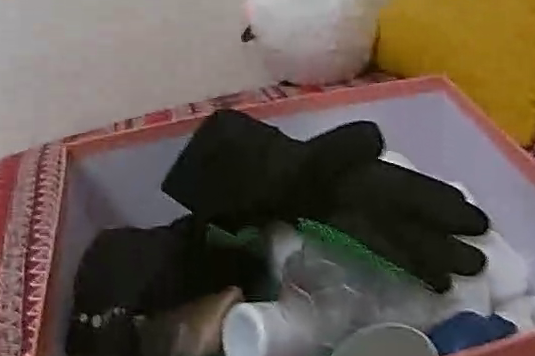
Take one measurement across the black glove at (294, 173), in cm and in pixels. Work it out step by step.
Physical size ≈ 21.8 cm
Edges: (189, 142), (485, 230)
Size in pixels = √((485 - 189)² + (230 - 142)²) = 309 px
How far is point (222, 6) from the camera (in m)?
0.853
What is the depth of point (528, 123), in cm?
70.1
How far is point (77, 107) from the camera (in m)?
0.849
